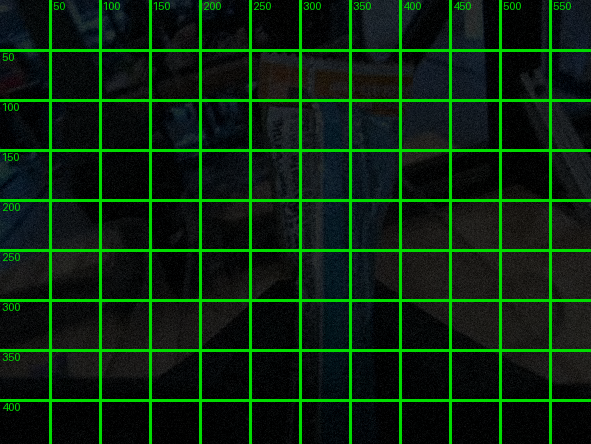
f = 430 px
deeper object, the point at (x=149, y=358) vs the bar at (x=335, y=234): point at (x=149, y=358)
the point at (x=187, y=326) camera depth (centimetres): 36.8
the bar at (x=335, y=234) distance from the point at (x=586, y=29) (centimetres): 274.4
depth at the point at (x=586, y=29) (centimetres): 219.0
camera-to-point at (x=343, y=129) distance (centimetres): 9.3
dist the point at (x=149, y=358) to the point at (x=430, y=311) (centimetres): 22.3
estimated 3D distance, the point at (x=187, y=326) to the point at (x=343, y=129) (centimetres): 31.3
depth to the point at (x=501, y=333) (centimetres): 28.2
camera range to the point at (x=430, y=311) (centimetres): 31.3
